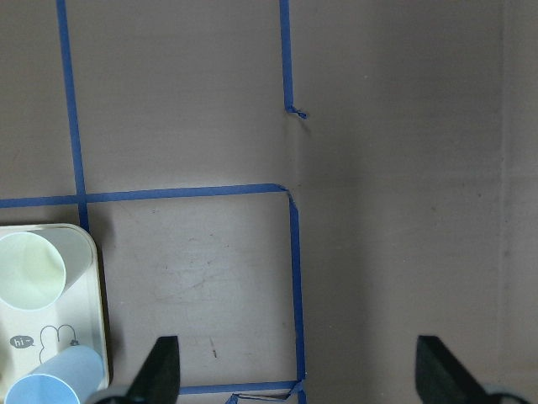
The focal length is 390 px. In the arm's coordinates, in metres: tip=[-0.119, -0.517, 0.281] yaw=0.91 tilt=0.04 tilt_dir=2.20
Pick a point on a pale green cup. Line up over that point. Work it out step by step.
Pale green cup: pixel (29, 269)
Going straight down, the gripper lands at: (281, 235)
Offset right in the image: about -0.281 m
Offset up in the image: about -0.031 m
Image right, in the arm's axes = (cos(yaw), sin(yaw)) = (cos(0.91), sin(0.91)) = (0.614, 0.790)
Image up, in the arm's axes = (-sin(yaw), cos(yaw)) = (-0.790, 0.614)
Move = offset right * image right + offset up * image up = -0.281 * (0.614, 0.790) + (-0.031) * (-0.790, 0.614) = (-0.148, -0.241) m
Goal = tip + move = (-0.119, -0.517) + (-0.148, -0.241) = (-0.267, -0.758) m
Distance to move = sqrt((-0.148)^2 + (-0.241)^2) = 0.283 m
Already lined up (within 0.02 m)? 0.283 >= 0.02, so no
